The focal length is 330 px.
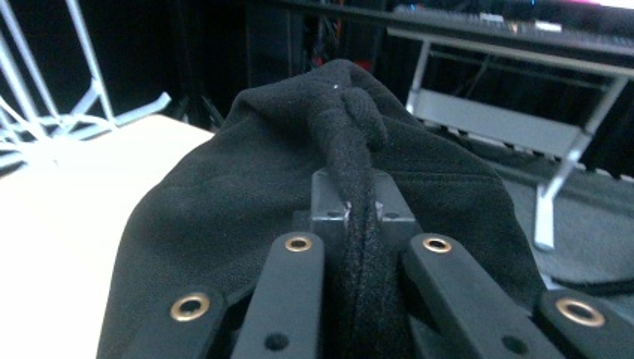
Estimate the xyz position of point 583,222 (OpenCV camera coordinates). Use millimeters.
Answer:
(1243, 200, 1499)

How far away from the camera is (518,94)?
1607 mm

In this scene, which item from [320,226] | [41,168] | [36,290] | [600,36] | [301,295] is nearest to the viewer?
[301,295]

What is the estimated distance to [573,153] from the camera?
1.507 metres

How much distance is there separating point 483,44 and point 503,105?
714 mm

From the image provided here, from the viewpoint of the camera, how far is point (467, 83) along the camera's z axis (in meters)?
1.670

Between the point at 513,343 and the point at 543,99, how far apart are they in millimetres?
1905

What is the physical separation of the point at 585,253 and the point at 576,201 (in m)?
0.434

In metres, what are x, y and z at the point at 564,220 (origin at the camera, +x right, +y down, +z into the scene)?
(1.152, 0.193, 1.498)

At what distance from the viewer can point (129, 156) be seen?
2.017 ft

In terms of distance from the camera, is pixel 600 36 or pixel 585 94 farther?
pixel 585 94

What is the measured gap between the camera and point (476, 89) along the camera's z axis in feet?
5.494

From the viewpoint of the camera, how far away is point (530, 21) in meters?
1.406

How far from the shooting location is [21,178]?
532 mm

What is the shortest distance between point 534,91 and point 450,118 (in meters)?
0.396

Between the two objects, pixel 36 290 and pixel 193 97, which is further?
pixel 193 97

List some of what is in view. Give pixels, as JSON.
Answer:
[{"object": "stand", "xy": [47, 97]}, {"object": "cap", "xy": [247, 196]}]

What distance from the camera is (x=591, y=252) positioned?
133.8cm
